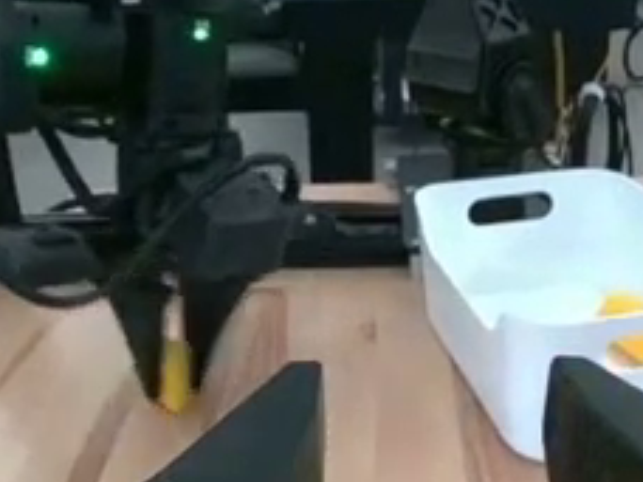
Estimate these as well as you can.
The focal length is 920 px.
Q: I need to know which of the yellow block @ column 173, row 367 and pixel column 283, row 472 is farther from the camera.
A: yellow block @ column 173, row 367
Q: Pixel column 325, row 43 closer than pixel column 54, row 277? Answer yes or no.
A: no
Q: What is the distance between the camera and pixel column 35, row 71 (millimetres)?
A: 396
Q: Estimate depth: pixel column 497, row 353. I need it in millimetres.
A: 418
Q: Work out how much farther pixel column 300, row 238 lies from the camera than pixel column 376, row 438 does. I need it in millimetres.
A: 197
